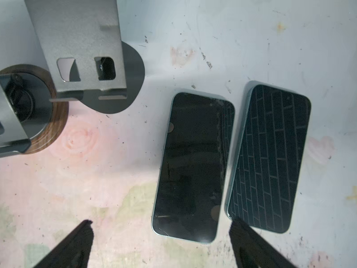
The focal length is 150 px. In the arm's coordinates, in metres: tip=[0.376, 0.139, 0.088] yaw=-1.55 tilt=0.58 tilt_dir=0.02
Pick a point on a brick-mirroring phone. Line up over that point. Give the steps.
Brick-mirroring phone: pixel (270, 160)
Going straight down, the gripper lands at: (157, 197)
Offset right in the image ≈ 0.125 m
Offset up in the image ≈ 0.036 m
Image right, in the arm's axes = (cos(yaw), sin(yaw)) = (cos(-1.55), sin(-1.55)) = (0.021, -1.000)
Image up, in the arm's axes = (-sin(yaw), cos(yaw)) = (1.000, 0.021)
Move = offset right · image right + offset up · image up = 0.125 · (0.021, -1.000) + 0.036 · (1.000, 0.021) = (0.039, -0.124) m
Target = tip + move = (0.376, 0.139) + (0.039, -0.124) = (0.415, 0.015) m
Distance to move = √(0.039² + (-0.124)²) = 0.130 m
Lined up before the move (within 0.02 m)? 0.130 ≥ 0.02, so no
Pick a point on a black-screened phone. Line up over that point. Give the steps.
Black-screened phone: pixel (194, 167)
Going straight down, the gripper lands at: (157, 197)
Offset right in the image ≈ 0.040 m
Offset up in the image ≈ 0.030 m
Image right, in the arm's axes = (cos(yaw), sin(yaw)) = (cos(-1.55), sin(-1.55)) = (0.021, -1.000)
Image up, in the arm's axes = (-sin(yaw), cos(yaw)) = (1.000, 0.021)
Move = offset right · image right + offset up · image up = 0.040 · (0.021, -1.000) + 0.030 · (1.000, 0.021) = (0.031, -0.039) m
Target = tip + move = (0.376, 0.139) + (0.031, -0.039) = (0.407, 0.100) m
Distance to move = √(0.031² + (-0.039)²) = 0.050 m
Lined up before the move (within 0.02 m)? 0.050 ≥ 0.02, so no
